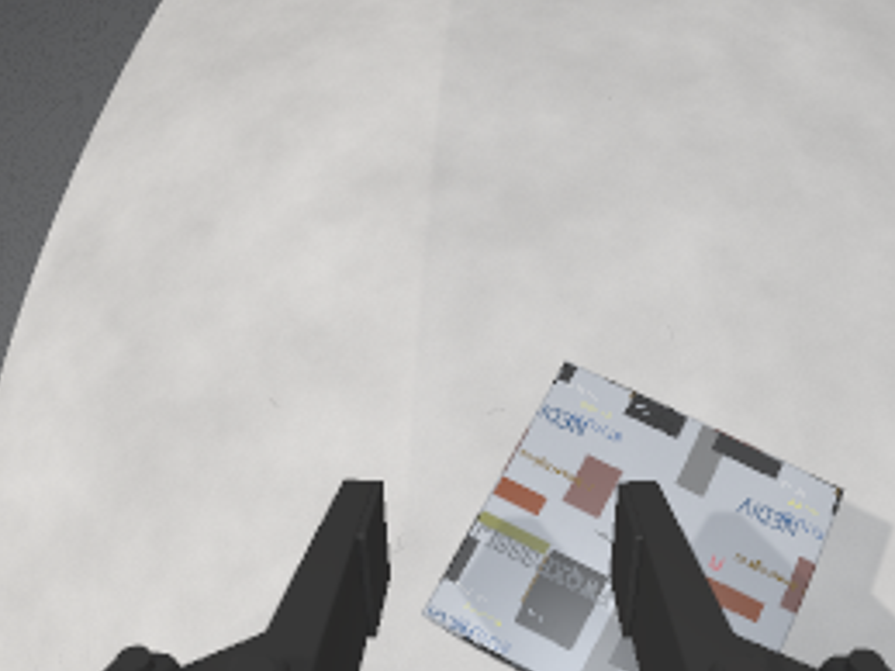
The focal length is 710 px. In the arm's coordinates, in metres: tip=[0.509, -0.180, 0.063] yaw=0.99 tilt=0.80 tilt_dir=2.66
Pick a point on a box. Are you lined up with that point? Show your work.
Box: pixel (564, 524)
Where the gripper would land if lowered vertically: (513, 564)
Offset right in the image ≈ 0.011 m
Offset up in the image ≈ 0.009 m
Image right, in the arm's axes = (cos(yaw), sin(yaw)) = (cos(0.99), sin(0.99)) = (0.549, 0.836)
Image up, in the arm's axes = (-sin(yaw), cos(yaw)) = (-0.836, 0.549)
Move = offset right × image right + offset up × image up = 0.011 × (0.549, 0.836) + 0.009 × (-0.836, 0.549) = (-0.001, 0.014) m
Target = tip + move = (0.509, -0.180) + (-0.001, 0.014) = (0.508, -0.166) m
Length of the move = √((-0.001)² + 0.014²) = 0.014 m
Lined up (within 0.02 m)? 0.014 < 0.02, so yes
